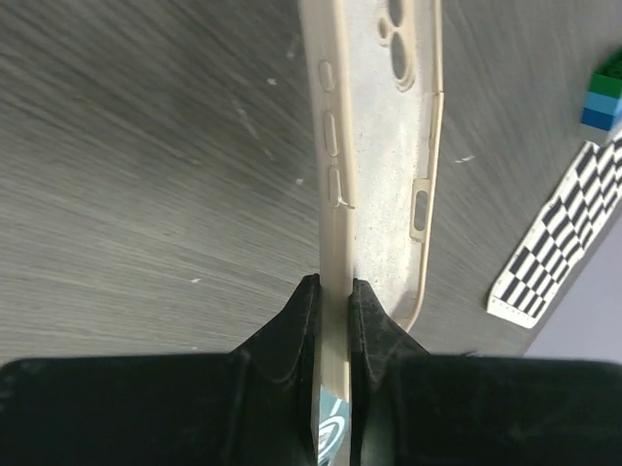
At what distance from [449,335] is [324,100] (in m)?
0.432

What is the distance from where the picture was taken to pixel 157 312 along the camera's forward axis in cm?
20.7

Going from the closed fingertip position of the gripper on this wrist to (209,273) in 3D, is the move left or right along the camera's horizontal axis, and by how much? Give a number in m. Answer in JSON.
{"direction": "left", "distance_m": 0.058}

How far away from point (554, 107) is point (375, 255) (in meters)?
0.311

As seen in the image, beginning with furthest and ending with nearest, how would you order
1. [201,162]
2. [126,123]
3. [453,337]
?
[453,337], [201,162], [126,123]

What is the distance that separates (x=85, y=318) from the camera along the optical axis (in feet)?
0.608

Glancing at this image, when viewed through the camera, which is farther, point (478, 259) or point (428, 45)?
point (478, 259)

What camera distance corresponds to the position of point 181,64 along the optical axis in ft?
0.524

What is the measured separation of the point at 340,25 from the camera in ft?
0.365

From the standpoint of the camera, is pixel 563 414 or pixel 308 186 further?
pixel 308 186

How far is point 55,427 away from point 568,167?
55.8cm

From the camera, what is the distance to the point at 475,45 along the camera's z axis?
0.857 feet

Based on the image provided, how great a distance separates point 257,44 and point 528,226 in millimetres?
425

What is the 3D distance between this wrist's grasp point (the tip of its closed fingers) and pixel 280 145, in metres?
0.086

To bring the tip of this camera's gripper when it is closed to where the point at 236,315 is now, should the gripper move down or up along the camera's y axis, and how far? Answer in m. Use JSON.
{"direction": "down", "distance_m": 0.028}

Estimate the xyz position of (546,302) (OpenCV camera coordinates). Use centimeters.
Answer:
(43.0, 12.7, 73.3)

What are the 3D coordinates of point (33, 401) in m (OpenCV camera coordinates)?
(-0.021, 0.013, 0.033)

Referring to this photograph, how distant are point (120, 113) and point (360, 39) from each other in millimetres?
89

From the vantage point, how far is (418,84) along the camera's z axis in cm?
15.0

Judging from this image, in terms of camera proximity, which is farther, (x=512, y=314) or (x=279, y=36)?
(x=512, y=314)

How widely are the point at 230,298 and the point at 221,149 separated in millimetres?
86

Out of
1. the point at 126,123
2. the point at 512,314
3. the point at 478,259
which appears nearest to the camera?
the point at 126,123

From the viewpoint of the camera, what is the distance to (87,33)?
0.138m

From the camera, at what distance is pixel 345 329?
12.4 cm

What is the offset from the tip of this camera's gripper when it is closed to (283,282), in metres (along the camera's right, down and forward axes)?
(-0.024, 0.011, 0.105)

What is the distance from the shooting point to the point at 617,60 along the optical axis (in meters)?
0.401

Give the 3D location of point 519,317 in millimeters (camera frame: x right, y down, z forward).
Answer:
(340, 139, 659)
